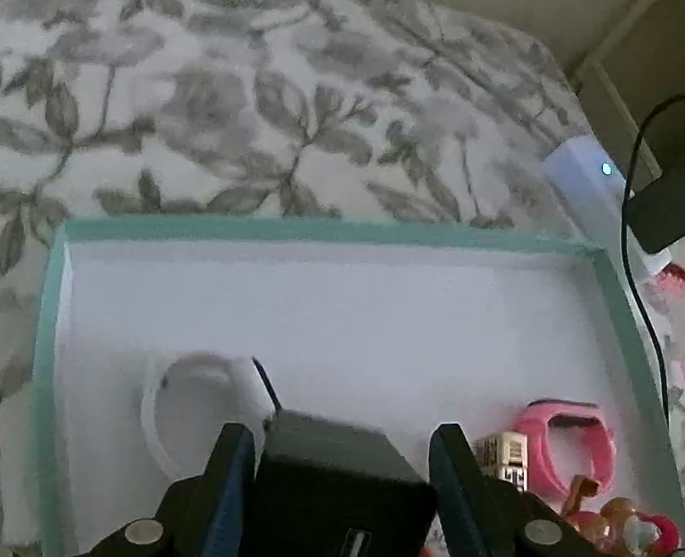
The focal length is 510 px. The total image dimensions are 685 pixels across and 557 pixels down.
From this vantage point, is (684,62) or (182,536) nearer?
(182,536)

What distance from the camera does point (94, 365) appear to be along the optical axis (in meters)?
0.172

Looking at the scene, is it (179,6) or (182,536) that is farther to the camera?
(179,6)

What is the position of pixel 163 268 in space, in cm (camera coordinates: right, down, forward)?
(-7.4, -0.5, 20.0)

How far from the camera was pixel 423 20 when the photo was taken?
0.389m

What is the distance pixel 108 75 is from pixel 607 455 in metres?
0.331

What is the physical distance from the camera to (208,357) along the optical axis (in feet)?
0.550

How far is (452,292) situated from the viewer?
25.1 centimetres

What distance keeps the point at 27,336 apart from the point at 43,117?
0.378 feet

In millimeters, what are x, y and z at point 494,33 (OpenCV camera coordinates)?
(146, -238, 431)

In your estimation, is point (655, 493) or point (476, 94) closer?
point (655, 493)

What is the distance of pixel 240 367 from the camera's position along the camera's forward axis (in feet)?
0.531

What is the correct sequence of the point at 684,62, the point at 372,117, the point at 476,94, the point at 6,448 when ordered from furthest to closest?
the point at 684,62, the point at 476,94, the point at 372,117, the point at 6,448

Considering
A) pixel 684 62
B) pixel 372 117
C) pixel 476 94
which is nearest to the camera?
pixel 372 117

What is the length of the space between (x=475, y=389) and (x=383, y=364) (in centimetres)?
4.9

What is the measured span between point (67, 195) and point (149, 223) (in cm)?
5.8

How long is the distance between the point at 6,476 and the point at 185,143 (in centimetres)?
17.2

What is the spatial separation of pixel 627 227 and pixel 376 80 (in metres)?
0.197

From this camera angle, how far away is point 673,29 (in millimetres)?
440

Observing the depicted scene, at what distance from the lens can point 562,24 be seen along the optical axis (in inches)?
19.14

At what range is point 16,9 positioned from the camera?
24.4cm

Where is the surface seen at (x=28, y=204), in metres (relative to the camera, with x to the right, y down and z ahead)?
(-0.140, -0.035, 0.193)

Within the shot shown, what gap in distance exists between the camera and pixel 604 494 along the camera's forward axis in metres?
0.227
